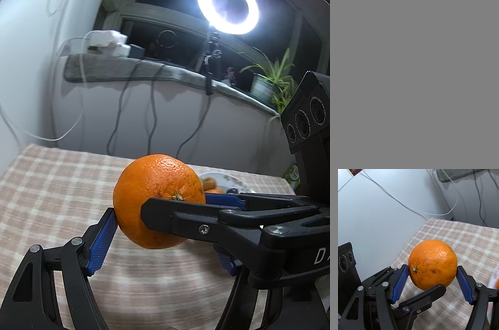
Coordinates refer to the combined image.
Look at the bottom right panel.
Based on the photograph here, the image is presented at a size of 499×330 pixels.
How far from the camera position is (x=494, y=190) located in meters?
0.194

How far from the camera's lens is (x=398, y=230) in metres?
0.374

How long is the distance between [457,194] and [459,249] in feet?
1.052

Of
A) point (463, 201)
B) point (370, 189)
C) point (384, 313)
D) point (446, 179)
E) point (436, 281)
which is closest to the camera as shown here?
point (384, 313)

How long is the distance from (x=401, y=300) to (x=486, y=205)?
1.644 ft

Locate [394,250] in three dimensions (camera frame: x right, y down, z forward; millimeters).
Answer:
(-107, 4, 390)

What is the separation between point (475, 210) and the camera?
0.360 meters

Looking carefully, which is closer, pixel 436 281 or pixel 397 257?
pixel 436 281

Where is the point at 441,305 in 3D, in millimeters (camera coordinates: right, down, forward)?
(46, 124, 166)

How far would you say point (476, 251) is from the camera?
0.613ft

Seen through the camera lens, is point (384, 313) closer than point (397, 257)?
Yes

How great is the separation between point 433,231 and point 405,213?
14.6cm

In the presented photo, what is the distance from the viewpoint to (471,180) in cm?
23.9

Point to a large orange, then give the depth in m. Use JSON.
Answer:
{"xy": [432, 264], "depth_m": 0.093}

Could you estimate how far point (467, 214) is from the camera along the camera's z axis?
42.5 centimetres

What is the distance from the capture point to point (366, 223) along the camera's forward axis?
294mm

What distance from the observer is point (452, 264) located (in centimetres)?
9.4

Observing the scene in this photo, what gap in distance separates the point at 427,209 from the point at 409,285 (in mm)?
354

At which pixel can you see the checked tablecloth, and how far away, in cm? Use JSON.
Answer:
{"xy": [468, 242], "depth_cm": 21.5}
